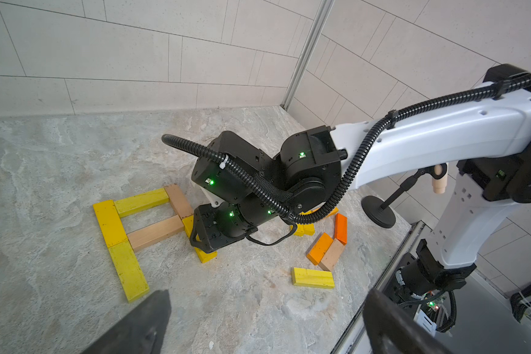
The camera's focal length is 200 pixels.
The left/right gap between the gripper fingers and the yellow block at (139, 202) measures 23.6 centimeters left.
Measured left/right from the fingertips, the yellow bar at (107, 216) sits 26.7 centimeters left.
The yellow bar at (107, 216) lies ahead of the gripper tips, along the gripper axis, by 21.8 centimeters.
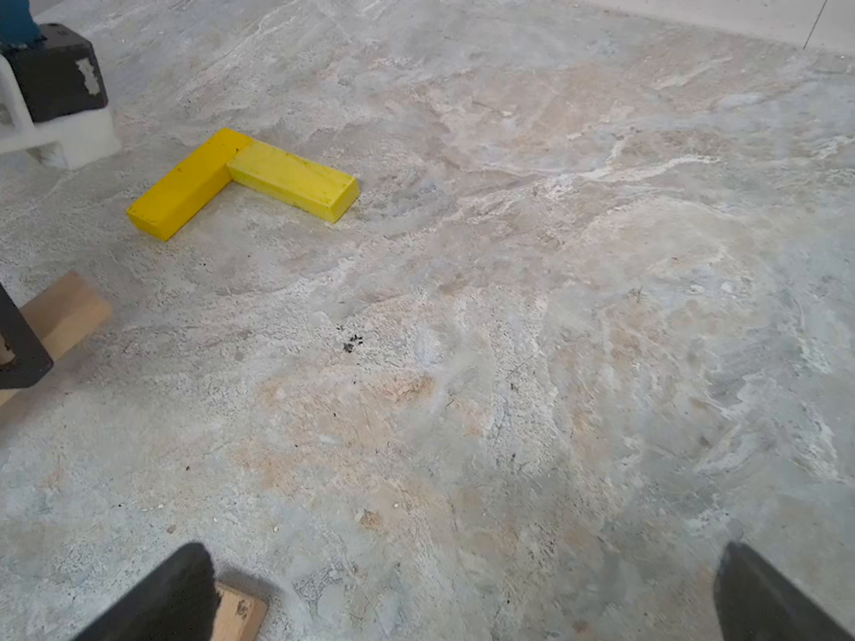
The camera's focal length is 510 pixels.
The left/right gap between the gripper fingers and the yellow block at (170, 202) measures 18.5 centimeters left.
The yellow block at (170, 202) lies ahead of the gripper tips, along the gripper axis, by 24.9 centimeters.
